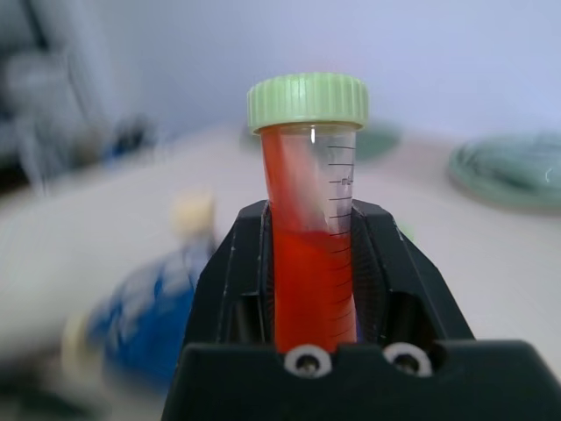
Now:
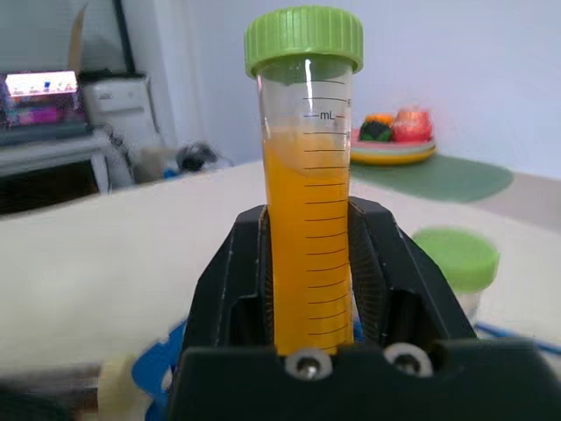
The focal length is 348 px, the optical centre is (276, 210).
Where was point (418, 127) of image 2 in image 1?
hidden
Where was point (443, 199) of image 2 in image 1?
hidden
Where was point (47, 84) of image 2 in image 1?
out of view
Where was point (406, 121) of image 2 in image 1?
hidden
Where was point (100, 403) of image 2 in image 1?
[66, 354]
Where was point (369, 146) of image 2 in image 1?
hidden
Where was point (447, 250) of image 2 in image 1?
hidden
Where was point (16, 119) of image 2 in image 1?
out of view
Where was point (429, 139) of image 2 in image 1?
hidden
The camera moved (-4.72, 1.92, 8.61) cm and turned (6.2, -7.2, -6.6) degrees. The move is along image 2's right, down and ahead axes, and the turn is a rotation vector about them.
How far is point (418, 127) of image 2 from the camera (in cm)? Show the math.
Match in image 1: hidden, so can't triangulate
Depth ≈ 63.5 cm
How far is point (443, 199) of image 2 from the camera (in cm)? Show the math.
Match in image 1: hidden, so can't triangulate
Depth ≈ 47.0 cm
